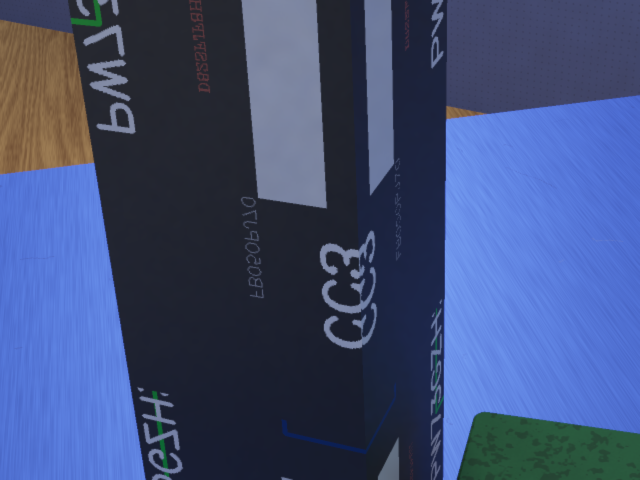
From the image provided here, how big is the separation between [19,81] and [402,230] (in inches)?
109.99

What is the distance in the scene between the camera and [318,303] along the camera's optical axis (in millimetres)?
276

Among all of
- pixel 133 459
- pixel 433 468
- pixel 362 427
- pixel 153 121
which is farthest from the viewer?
pixel 133 459

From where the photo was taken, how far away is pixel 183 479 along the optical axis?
326mm

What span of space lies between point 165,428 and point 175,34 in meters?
0.116

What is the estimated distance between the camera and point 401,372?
1.032 feet

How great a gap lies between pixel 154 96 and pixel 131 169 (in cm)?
2.2

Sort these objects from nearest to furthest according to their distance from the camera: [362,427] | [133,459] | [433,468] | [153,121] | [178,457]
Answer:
[153,121] < [362,427] < [178,457] < [433,468] < [133,459]

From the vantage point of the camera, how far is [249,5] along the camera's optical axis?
244mm

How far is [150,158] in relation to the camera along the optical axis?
0.274 metres

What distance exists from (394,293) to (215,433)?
0.062m

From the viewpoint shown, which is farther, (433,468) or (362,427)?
(433,468)

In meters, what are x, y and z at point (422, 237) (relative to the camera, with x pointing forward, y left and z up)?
(0.314, -0.028, 0.001)

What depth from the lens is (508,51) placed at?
2545 millimetres

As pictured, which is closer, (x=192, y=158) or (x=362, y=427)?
(x=192, y=158)

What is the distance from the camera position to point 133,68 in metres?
0.263

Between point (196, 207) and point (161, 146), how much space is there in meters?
0.017

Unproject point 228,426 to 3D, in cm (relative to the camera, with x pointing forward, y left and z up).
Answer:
(30.8, 2.4, -4.9)

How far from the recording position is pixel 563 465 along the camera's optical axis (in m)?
0.329

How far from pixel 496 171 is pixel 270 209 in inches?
12.65

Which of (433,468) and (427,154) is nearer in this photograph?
(427,154)

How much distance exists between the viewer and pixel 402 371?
31.5 cm

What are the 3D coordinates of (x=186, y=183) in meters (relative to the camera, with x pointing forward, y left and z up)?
(0.273, 0.031, 0.013)
